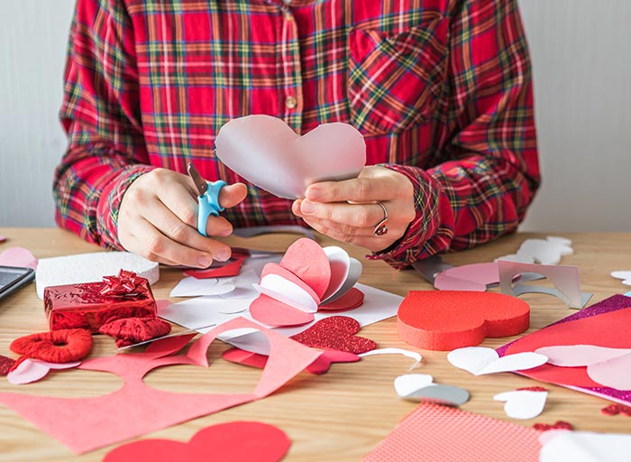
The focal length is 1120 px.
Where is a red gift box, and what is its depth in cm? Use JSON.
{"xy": [98, 301], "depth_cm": 98.6}
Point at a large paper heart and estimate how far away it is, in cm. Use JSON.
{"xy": [288, 154], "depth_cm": 101.4}
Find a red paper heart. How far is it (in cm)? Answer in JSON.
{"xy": [312, 368], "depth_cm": 91.0}
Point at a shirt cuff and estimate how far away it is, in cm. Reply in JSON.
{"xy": [423, 222], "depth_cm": 114.1}
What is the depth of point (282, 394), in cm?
87.8
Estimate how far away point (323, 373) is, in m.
0.909
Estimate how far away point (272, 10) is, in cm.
134.0
